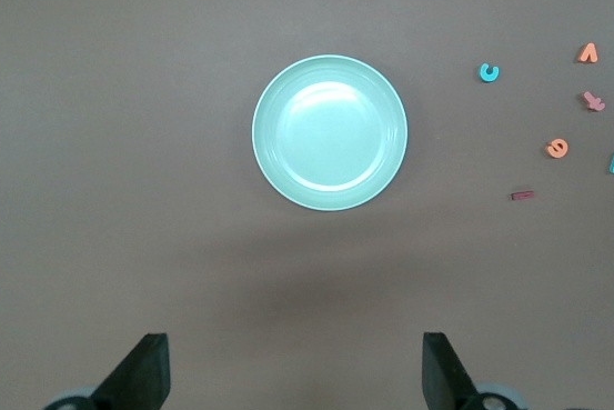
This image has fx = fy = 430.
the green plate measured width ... 7.7 in
